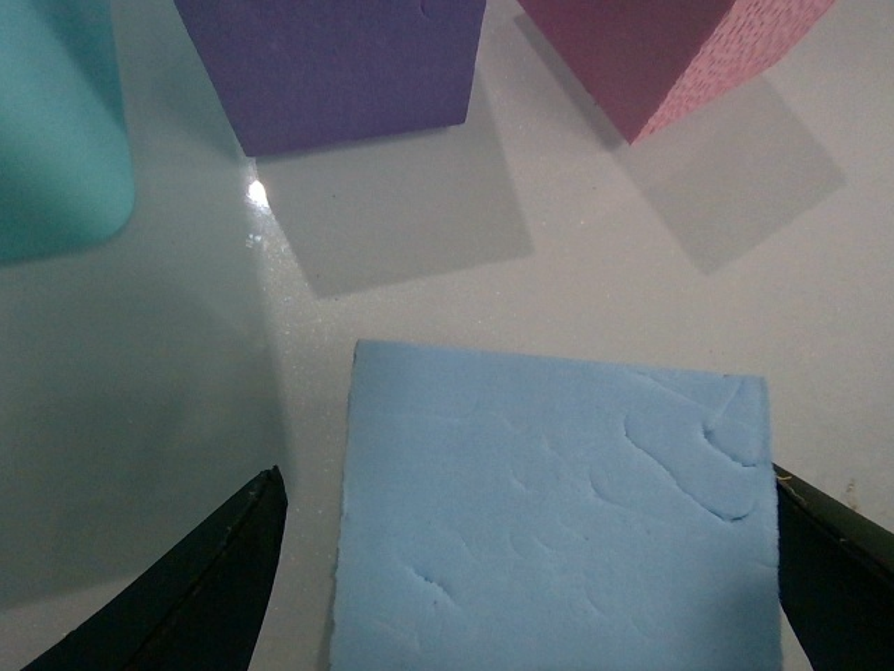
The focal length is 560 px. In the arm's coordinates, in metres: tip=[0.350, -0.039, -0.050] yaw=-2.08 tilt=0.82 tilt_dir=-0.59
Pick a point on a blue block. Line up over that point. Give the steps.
Blue block: at (551, 522)
Going straight down, the gripper lands at: (495, 460)
Gap right in the image: about 0.002 m
Gap up in the image: about -0.010 m
Image right, in the arm's axes = (cos(yaw), sin(yaw)) = (cos(-2.08), sin(-2.08)) = (-0.487, -0.873)
Image up, in the arm's axes = (-sin(yaw), cos(yaw)) = (0.873, -0.487)
Move = gap right * image right + gap up * image up = 0.002 * (-0.487, -0.873) + (-0.010) * (0.873, -0.487) = (-0.010, 0.003) m
Target = tip + move = (0.350, -0.039) + (-0.010, 0.003) = (0.340, -0.036) m
Distance to move = sqrt((-0.010)^2 + 0.003^2) = 0.010 m
Lined up to begin with (within 0.02 m)? 0.010 < 0.02, so yes
